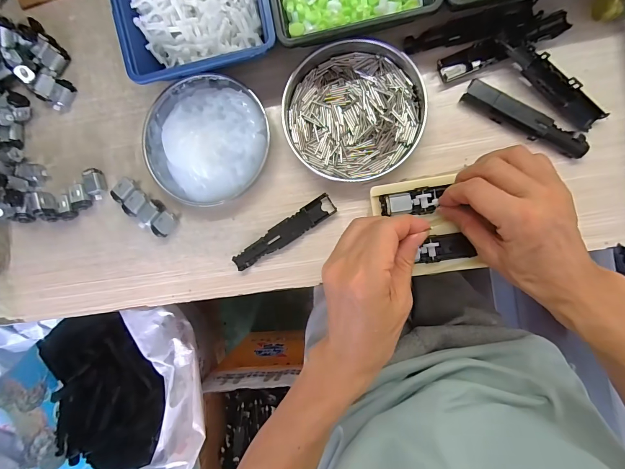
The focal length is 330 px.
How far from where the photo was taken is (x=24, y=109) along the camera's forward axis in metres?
0.369

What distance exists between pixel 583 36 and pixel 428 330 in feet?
1.103

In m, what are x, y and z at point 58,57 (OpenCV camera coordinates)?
(-0.286, -0.199, 0.366)

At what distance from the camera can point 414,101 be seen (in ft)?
1.053

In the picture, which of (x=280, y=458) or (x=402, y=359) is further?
(x=402, y=359)

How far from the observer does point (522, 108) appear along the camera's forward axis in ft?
0.991

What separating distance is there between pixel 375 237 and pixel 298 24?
207mm

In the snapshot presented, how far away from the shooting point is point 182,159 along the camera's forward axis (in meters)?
0.325

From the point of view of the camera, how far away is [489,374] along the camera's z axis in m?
0.348

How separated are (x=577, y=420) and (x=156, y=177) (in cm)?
50.1

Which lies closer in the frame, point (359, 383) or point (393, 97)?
point (359, 383)

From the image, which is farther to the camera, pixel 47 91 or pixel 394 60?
pixel 47 91

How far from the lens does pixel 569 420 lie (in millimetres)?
333

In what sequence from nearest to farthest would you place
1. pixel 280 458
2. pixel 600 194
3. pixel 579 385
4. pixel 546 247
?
pixel 546 247, pixel 280 458, pixel 600 194, pixel 579 385

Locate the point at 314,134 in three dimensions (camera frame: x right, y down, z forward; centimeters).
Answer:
(0.2, -10.2, 33.1)

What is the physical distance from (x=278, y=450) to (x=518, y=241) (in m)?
0.252

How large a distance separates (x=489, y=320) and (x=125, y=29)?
51.0 cm

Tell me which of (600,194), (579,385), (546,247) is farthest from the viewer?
(579,385)

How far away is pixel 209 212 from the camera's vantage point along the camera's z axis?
1.152 ft

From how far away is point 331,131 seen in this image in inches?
12.91

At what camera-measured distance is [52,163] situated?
1.222 feet

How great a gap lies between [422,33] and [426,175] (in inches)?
5.49

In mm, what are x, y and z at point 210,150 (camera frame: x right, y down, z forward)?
(-101, -83, 321)
